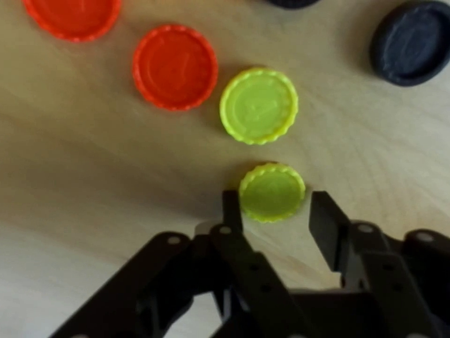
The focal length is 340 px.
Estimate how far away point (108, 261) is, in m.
0.187
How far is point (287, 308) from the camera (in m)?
0.079
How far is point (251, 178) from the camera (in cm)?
16.0
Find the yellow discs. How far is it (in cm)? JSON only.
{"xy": [273, 194], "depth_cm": 16.5}
